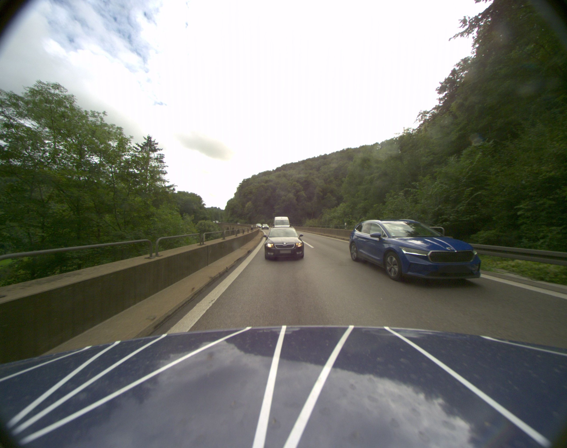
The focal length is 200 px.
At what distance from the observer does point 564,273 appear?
469 centimetres

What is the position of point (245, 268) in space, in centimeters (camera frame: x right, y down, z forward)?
(-152, 165, 777)

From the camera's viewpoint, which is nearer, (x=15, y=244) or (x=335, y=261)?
(x=335, y=261)

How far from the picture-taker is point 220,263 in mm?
7933

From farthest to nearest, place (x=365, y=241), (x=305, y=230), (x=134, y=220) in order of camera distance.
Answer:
(x=305, y=230)
(x=134, y=220)
(x=365, y=241)

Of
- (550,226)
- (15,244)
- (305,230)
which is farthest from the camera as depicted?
(305,230)

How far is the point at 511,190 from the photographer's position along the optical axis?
30.0ft

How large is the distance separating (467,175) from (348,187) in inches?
1116

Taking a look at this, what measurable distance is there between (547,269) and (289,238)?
26.4 ft

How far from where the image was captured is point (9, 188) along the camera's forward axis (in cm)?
1048

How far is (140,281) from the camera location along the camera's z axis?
3641 mm

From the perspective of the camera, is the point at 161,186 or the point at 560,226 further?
the point at 161,186

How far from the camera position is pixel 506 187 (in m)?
8.97

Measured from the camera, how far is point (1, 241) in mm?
10391

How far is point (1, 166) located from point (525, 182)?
878 inches

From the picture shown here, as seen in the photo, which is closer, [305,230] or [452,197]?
[452,197]

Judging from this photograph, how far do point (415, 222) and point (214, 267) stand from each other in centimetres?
1284

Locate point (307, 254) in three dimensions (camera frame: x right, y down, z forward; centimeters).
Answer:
(127, 153, 1099)

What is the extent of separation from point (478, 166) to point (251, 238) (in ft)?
50.9

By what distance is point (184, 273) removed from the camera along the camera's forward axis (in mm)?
5227

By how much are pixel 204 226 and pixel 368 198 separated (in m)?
64.3

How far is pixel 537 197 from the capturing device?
309 inches

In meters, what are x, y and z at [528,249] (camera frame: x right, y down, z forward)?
(9.62, 0.90, 7.85)
